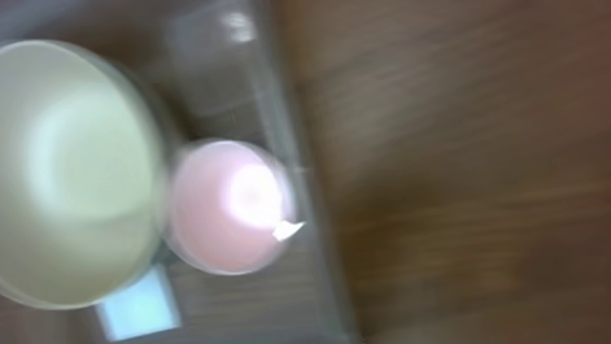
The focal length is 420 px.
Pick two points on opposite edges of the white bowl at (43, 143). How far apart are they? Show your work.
True size: about 17.0 cm
Edge pixels: (39, 306), (47, 42)
Size in pixels = sqrt((47 - 39)^2 + (306 - 42)^2) = 264 px
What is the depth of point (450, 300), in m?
0.315
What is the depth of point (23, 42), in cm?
24.6
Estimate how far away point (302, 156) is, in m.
0.322
